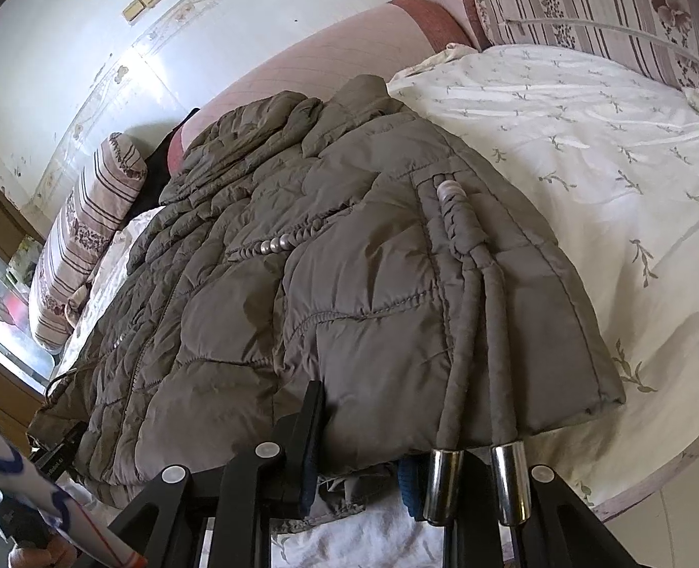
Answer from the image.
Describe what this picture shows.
A padded grey-brown jacket is spread out on a bed with a pale leaf-patterned sheet, with striped pillows behind it and black gripper parts in the foreground.

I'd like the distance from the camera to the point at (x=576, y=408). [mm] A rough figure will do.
The depth of the point at (x=576, y=408) is 60 millimeters.

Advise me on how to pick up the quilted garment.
Grip a thick fold of the fabric gently and lift slowly so the stitching and cords don't snag.

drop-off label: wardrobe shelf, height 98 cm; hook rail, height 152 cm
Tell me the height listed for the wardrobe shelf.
98 cm

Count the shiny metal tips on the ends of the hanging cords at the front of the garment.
There are two shiny metal tips.

